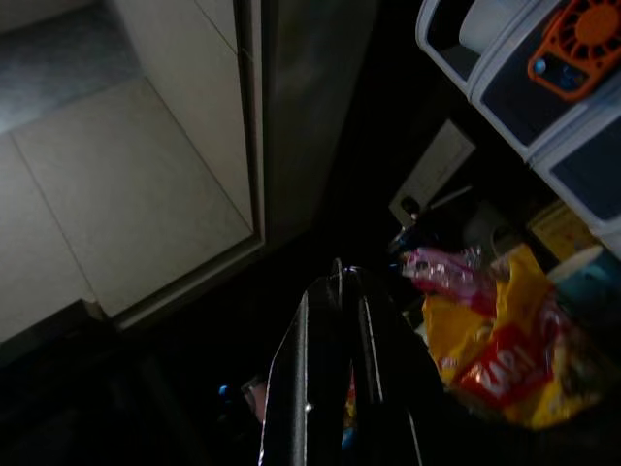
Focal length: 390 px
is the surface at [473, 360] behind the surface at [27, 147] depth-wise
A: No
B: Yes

A

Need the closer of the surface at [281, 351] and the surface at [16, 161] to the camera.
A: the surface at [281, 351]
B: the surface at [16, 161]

A

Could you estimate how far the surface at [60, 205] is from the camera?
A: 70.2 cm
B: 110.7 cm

B

